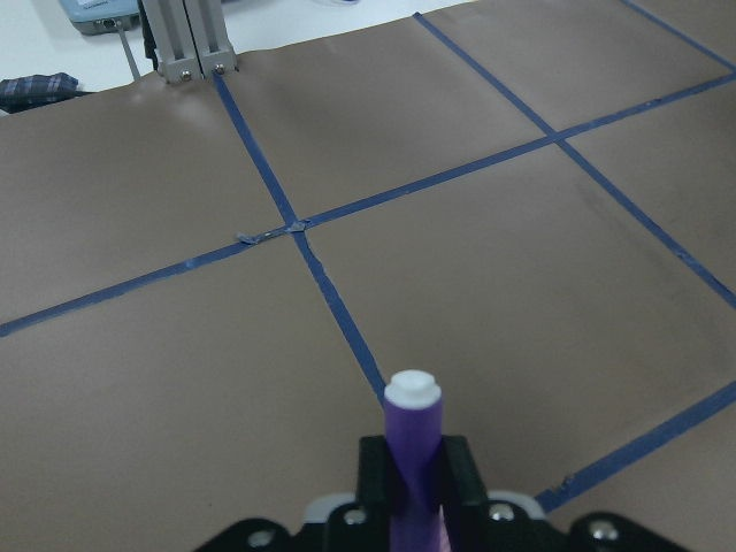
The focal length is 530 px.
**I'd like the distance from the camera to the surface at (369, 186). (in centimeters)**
42.6 cm.

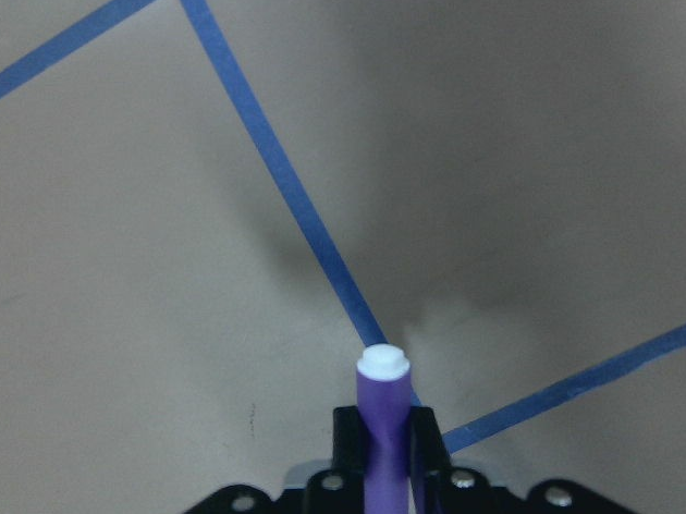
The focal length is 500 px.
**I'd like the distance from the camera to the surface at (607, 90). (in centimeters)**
20.9 cm.

